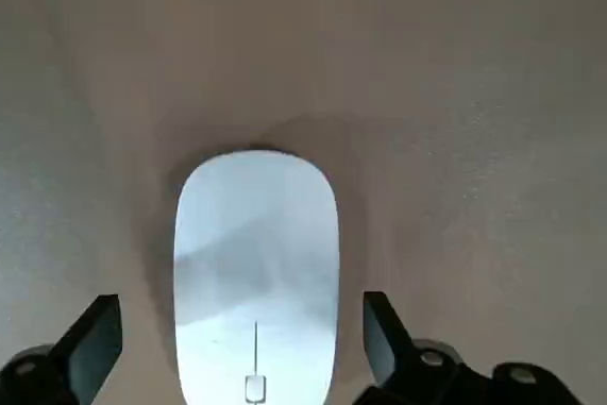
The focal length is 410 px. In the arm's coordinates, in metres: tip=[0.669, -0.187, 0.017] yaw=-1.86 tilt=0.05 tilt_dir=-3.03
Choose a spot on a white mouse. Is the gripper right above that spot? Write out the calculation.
White mouse: at (257, 268)
Spot straight below the gripper: (245, 295)
Error right in the picture ~ 0.004 m
Error up in the picture ~ 0.017 m
Picture right, in the arm's axes = (cos(yaw), sin(yaw)) = (cos(-1.86), sin(-1.86)) = (-0.285, -0.958)
Picture up, in the arm's axes = (-sin(yaw), cos(yaw)) = (0.958, -0.285)
Move = error right * picture right + error up * picture up = 0.004 * (-0.285, -0.958) + 0.017 * (0.958, -0.285) = (0.015, -0.009) m
Target = tip + move = (0.669, -0.187) + (0.015, -0.009) = (0.684, -0.196) m
Distance to move = sqrt(0.015**2 + (-0.009)**2) = 0.017 m
Lined up (within 0.02 m)? 0.017 < 0.02, so yes
